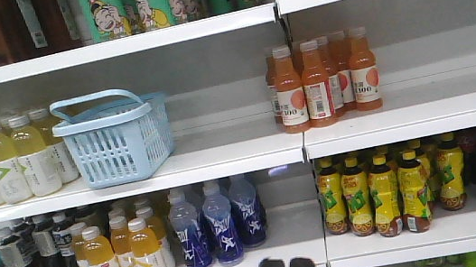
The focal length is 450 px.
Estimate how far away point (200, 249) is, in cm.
114.4
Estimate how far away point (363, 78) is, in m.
1.08
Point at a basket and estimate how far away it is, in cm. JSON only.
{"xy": [119, 140], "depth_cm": 94.2}
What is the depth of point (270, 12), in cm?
85.7
